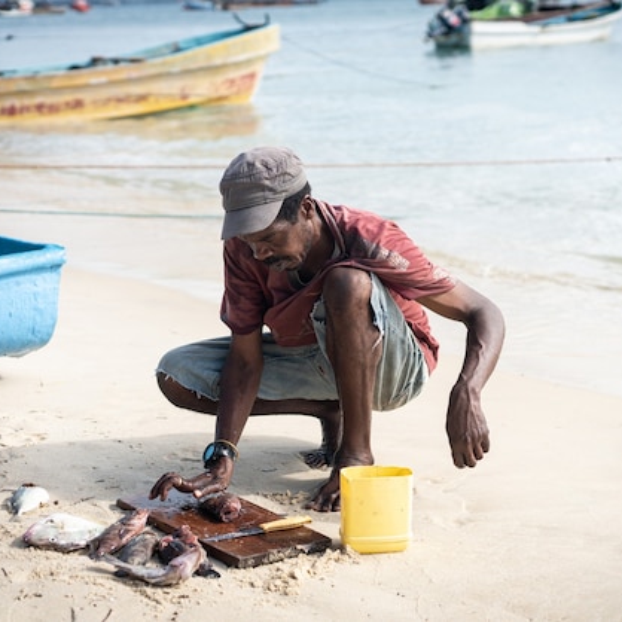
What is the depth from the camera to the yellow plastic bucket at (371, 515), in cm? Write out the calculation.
Opposite edges: (376, 465), (376, 553)
Actual size across the line of sight ≈ 22.0 cm
Size in the image = 553 − 465 = 88 px
Focal length ≈ 1150 px
Distance from the camera = focal length × actual size / size in the image = 1150 × 22.0 / 88 = 287.5 cm
